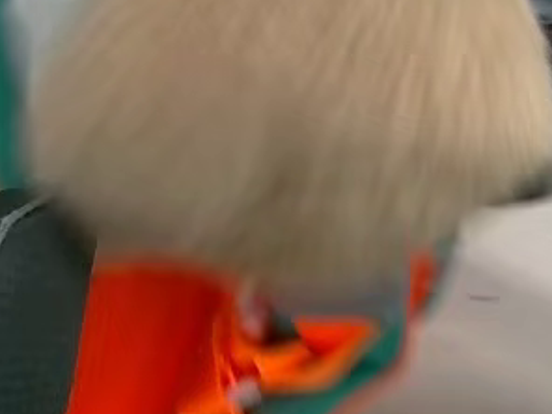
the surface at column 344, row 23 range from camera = 7.8 cm
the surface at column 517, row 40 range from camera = 8.8 cm
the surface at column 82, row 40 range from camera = 7.9 cm
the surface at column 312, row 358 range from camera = 19.8 cm
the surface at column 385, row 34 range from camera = 7.9 cm
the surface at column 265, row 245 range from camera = 8.5 cm
